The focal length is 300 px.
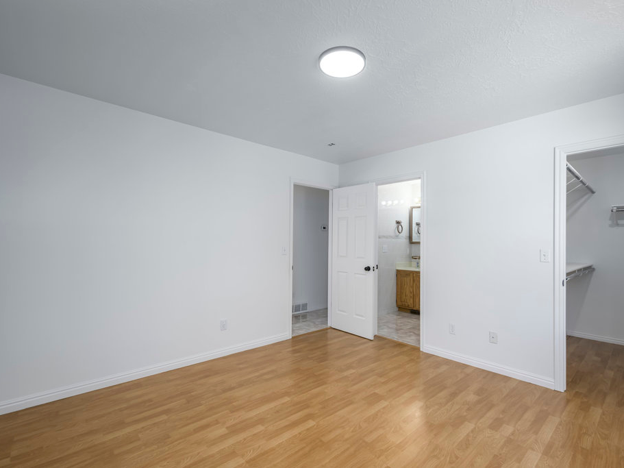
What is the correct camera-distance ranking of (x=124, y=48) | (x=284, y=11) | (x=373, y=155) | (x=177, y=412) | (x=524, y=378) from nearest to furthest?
1. (x=284, y=11)
2. (x=124, y=48)
3. (x=177, y=412)
4. (x=524, y=378)
5. (x=373, y=155)

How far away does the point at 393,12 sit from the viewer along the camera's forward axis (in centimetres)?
158

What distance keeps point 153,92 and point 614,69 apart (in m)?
3.47

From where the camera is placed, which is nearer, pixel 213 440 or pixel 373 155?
pixel 213 440

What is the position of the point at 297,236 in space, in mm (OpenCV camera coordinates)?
(-250, 37, 5460)

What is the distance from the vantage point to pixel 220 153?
139 inches

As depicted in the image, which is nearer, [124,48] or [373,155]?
[124,48]

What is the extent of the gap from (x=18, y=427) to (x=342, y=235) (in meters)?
3.67

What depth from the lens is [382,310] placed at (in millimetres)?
5405

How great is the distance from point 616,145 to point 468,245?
145 centimetres

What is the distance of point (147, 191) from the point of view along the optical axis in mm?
3035

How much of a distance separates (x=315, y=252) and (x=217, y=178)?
264 centimetres

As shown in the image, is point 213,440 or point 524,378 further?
point 524,378

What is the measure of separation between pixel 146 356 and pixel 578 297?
5.49 metres

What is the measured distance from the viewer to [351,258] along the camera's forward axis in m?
4.37

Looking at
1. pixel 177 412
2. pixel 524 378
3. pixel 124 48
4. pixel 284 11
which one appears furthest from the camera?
pixel 524 378

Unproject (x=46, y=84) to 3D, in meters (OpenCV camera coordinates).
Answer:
(-2.12, -1.20, 2.52)

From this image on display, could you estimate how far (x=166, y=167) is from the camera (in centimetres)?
316

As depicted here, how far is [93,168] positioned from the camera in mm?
2751

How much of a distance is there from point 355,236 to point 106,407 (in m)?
3.20

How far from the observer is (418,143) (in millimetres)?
3674

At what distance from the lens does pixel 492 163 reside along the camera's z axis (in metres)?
3.10

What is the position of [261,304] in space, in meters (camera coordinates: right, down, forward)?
(-0.64, 0.89, 3.86)
